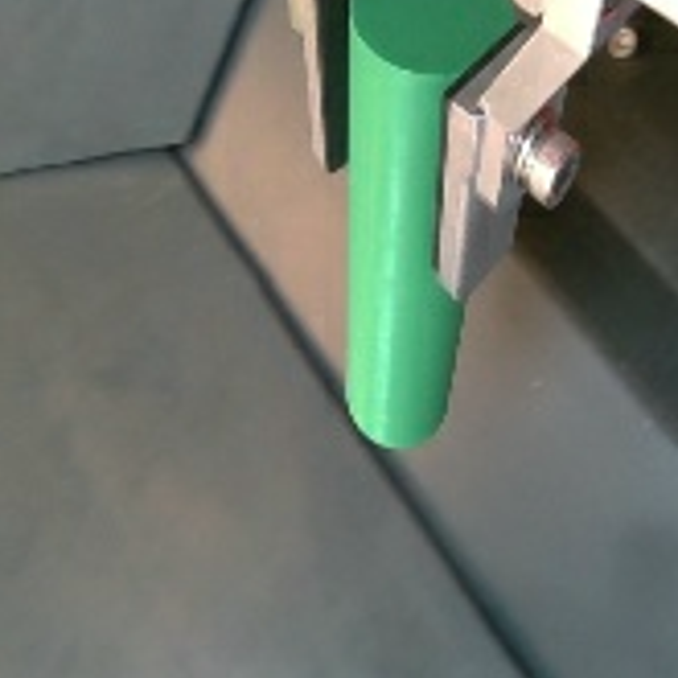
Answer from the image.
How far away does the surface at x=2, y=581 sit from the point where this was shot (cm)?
approximately 33.1 cm
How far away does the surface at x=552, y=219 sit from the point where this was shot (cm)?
approximately 26.5 cm
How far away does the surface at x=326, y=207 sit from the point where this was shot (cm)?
approximately 35.9 cm
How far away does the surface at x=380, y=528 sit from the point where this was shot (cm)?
approximately 33.1 cm
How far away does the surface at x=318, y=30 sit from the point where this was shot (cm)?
approximately 12.8 cm
